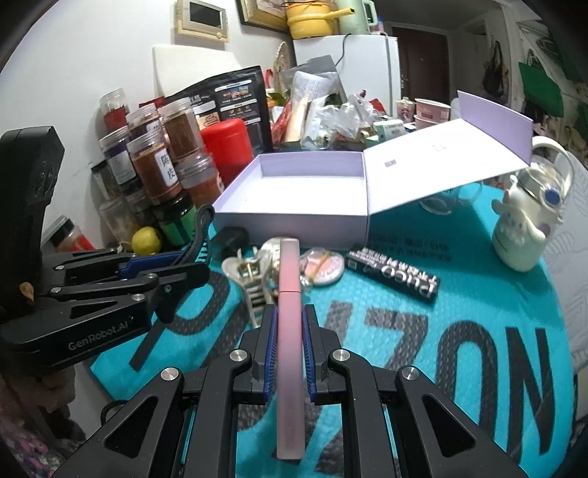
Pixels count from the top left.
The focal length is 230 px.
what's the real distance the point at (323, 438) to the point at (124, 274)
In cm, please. around 19.9 cm
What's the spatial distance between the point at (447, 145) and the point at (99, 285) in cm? around 40.5 cm
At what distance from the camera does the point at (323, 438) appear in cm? around 13.7 cm
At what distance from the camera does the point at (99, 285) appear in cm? around 8.7 cm
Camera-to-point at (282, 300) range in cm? around 12.2 cm
